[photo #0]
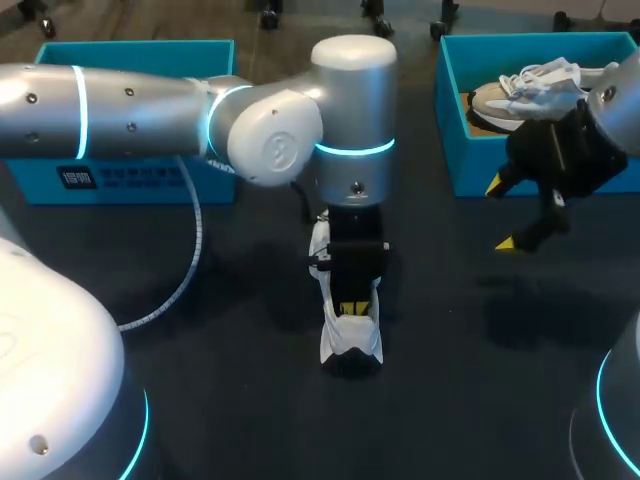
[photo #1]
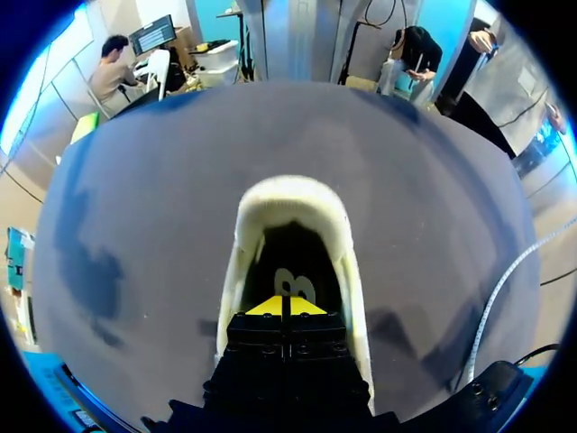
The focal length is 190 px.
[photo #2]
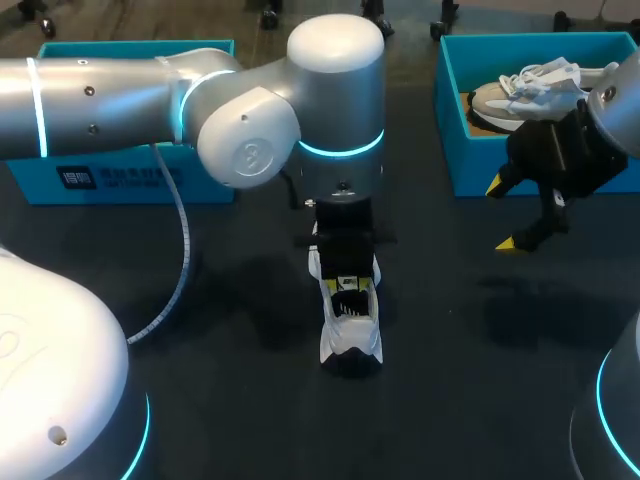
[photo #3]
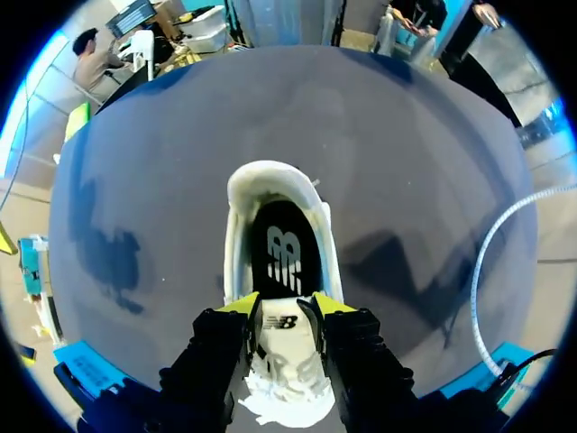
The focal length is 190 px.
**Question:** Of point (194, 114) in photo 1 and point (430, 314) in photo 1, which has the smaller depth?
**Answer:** point (430, 314) in photo 1

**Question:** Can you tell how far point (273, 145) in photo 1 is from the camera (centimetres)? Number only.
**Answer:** 22.5

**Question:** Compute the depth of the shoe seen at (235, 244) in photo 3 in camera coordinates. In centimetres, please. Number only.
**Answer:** 12.5

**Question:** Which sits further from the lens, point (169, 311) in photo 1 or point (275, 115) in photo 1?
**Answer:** point (275, 115) in photo 1

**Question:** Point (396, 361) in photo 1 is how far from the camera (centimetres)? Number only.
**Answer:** 13.4

